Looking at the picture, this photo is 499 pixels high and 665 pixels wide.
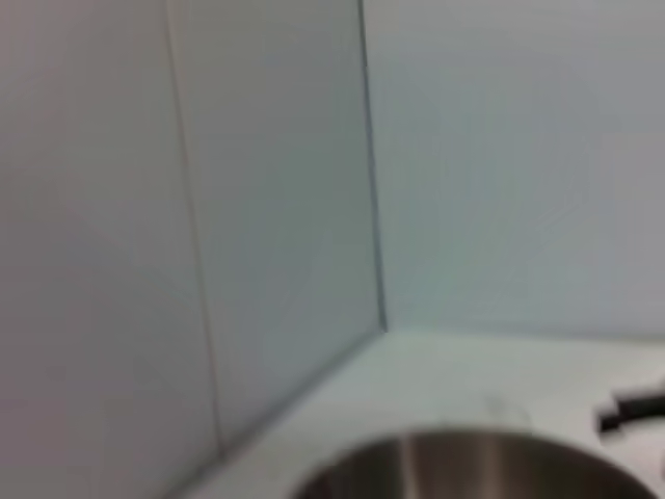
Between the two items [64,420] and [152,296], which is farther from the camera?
[152,296]

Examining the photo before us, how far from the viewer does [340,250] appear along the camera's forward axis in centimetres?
84.5

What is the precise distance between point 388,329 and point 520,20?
18.59 inches

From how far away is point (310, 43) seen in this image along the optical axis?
0.762 meters

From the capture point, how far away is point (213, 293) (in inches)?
24.18

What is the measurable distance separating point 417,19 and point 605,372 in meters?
0.509

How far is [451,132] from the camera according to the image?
868mm

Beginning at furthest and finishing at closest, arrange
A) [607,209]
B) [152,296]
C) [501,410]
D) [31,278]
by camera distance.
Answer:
[607,209] > [501,410] > [152,296] > [31,278]

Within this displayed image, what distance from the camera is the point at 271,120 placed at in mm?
695

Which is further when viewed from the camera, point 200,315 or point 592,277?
point 592,277

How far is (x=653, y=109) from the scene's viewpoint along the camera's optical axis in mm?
760

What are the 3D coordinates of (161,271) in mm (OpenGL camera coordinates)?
(-143, -17, -552)

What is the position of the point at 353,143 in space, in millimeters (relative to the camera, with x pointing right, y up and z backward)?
(39, 149, -871)

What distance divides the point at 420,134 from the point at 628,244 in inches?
12.00

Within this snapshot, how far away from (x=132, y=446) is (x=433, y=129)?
1.874ft

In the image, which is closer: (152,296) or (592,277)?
(152,296)

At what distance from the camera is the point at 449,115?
864mm

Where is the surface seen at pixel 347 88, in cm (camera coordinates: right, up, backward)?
(2.9, 21.9, -85.1)

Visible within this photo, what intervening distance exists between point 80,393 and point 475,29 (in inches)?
25.32

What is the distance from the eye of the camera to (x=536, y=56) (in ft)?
2.622

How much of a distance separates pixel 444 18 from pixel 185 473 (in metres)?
0.635

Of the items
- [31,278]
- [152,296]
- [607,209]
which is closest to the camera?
[31,278]

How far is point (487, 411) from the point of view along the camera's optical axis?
69.5 cm
